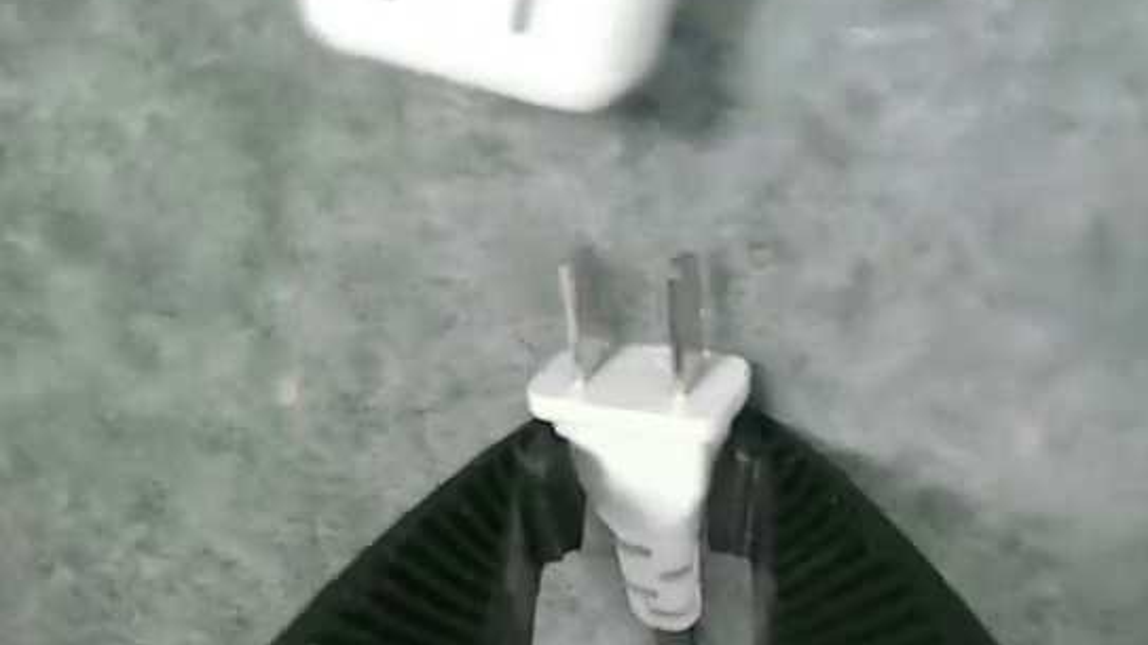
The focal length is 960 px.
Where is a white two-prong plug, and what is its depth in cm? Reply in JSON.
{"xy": [645, 413], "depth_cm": 11.8}
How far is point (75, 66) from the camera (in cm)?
13.1
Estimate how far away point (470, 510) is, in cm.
10.6
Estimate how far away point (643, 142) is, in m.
0.123
